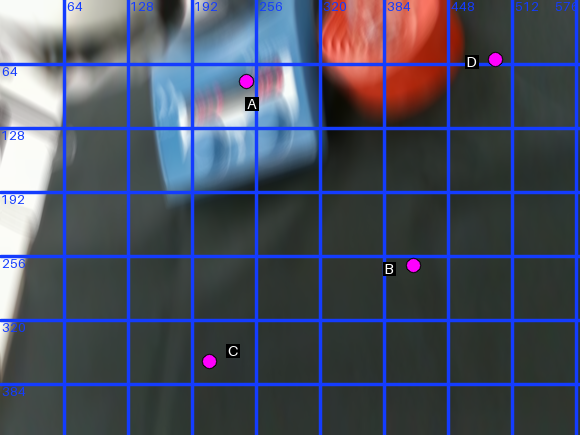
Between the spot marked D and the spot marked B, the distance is 155 mm.
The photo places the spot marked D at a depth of 386 mm.
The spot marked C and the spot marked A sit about 225 mm from each other.
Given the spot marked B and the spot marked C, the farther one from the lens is the spot marked C.
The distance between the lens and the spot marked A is 451 mm.
